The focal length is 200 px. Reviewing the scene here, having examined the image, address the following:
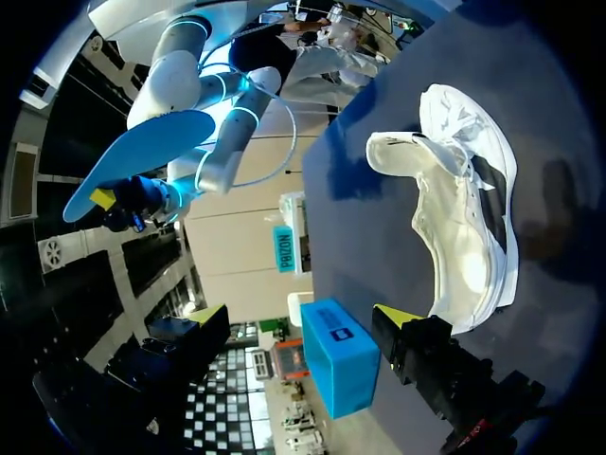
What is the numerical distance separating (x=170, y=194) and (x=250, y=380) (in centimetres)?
718.8

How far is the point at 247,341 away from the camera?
19.113 feet

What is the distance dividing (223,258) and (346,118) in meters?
2.19

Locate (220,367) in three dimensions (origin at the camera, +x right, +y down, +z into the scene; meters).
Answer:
(-2.842, 4.731, 5.422)

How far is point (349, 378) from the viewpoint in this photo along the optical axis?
41.6 cm

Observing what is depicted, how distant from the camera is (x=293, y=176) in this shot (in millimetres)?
2154

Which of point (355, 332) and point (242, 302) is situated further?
point (242, 302)

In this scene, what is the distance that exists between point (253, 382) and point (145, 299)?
4.37 metres

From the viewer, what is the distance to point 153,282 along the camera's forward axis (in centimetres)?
448.7

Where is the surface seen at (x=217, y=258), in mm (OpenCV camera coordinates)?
(-1022, 319, 2274)

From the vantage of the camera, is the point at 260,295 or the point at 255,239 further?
the point at 260,295

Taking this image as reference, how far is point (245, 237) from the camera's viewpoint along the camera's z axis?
2.30 m

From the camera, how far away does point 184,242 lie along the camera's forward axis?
5.36 m

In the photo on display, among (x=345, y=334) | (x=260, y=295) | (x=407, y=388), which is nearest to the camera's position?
(x=407, y=388)

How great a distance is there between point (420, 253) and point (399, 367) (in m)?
0.29

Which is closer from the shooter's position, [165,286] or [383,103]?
[383,103]

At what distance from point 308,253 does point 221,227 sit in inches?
41.86

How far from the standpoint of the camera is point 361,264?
527 mm

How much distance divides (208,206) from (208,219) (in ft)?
0.51

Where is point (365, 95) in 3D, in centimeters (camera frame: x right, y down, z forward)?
(15.0, -32.2, 37.5)

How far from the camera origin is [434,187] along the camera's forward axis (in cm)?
16.9

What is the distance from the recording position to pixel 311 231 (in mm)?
993

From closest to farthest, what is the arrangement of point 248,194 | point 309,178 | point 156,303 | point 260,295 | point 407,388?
point 407,388 → point 309,178 → point 248,194 → point 260,295 → point 156,303
